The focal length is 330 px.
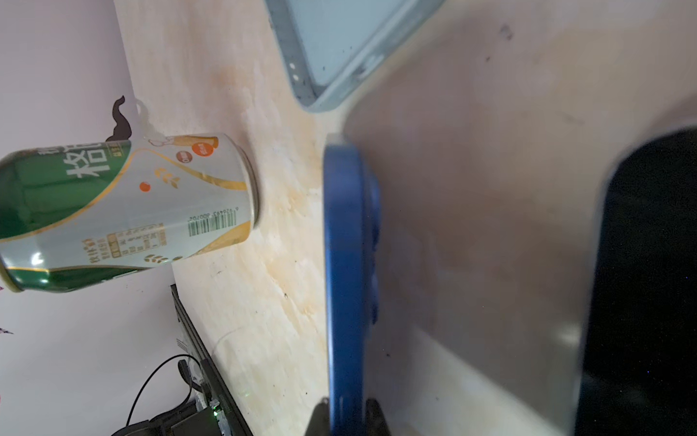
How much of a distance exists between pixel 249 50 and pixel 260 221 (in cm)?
8.9

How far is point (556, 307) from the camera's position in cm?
7.5

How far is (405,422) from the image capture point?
0.424 ft

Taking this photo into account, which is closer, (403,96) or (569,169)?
(569,169)

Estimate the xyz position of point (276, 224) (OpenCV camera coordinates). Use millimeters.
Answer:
(-42, 4, 186)

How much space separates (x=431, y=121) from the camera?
8.9cm

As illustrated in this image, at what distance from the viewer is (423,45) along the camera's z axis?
0.283 feet

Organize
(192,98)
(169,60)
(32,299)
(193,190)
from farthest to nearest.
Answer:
(32,299) > (169,60) > (192,98) > (193,190)

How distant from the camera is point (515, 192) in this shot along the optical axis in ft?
0.25

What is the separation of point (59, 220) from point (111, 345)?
0.63 metres

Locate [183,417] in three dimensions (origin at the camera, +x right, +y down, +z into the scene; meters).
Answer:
(-0.207, 0.234, 0.397)

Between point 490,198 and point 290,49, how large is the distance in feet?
0.31

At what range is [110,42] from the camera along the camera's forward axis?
50.2 cm

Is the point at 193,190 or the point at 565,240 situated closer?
the point at 565,240

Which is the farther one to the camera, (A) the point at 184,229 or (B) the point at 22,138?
(B) the point at 22,138

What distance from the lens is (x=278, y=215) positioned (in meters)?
0.18

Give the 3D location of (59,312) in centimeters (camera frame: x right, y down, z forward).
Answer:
(-49.6, 15.2, 55.0)

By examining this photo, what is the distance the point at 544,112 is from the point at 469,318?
0.180 ft

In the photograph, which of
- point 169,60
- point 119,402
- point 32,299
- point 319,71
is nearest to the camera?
point 319,71

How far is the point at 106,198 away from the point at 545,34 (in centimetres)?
17.0

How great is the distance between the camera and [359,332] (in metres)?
0.07

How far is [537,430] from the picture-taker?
0.09 meters

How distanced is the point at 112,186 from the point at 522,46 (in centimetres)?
16.5
